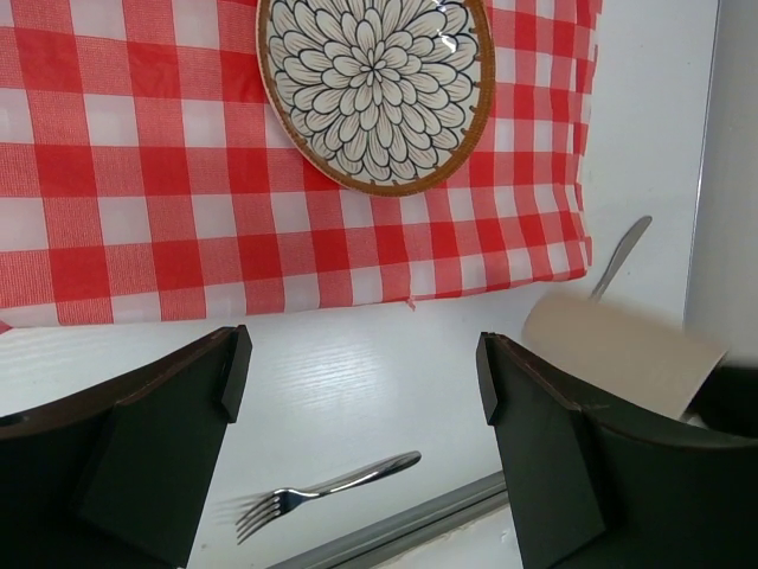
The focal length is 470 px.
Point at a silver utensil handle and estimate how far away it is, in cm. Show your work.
Location: (387, 467)
Edges: (308, 495), (421, 455)
Size in pixels = sqrt((421 - 308)^2 + (495 - 455)^2) = 120 px
Real size ≈ 12.2 cm
Distance from the camera = focal length * real size / size in pixels = 470 * 12.2 / 120 = 47.8 cm
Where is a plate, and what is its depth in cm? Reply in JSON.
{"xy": [380, 85], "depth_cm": 37.7}
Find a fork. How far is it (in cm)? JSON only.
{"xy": [267, 506], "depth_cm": 40.6}
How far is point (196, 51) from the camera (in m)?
0.311
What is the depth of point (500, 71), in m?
0.436
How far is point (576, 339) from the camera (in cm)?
30.1
